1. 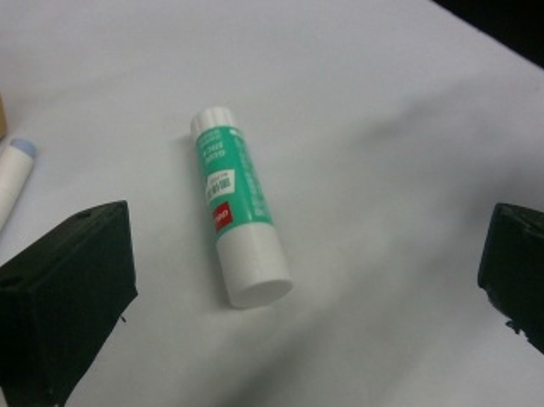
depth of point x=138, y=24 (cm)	25.4
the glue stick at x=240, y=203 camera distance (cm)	15.1
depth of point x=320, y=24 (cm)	31.3
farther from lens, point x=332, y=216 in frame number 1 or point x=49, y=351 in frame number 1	point x=332, y=216 in frame number 1
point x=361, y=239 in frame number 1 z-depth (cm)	18.6
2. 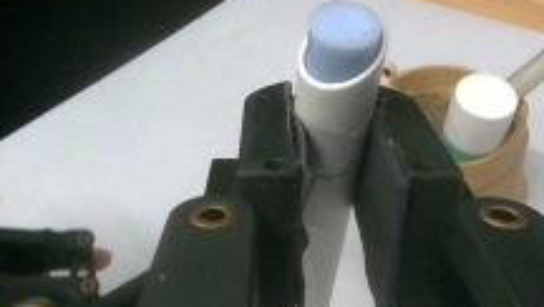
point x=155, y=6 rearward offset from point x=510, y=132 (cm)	66.9
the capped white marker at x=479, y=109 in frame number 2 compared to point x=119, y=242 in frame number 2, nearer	capped white marker at x=479, y=109 in frame number 2
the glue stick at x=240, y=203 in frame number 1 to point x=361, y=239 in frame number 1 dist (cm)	7.0
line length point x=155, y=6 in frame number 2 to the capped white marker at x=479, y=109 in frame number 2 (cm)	79.1
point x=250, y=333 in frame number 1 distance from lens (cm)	14.6
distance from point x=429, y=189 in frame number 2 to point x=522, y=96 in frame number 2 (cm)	20.0
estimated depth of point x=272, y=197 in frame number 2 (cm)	7.7
